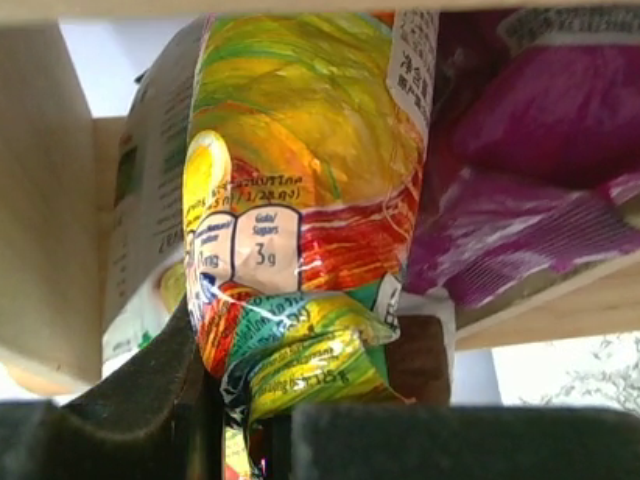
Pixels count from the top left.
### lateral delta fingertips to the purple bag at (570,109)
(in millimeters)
70 mm to the right.

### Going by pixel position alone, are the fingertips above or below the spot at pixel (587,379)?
Above.

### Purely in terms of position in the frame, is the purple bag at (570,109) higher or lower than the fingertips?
Higher.

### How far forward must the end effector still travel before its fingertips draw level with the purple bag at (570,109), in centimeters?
Around 2.2 cm.

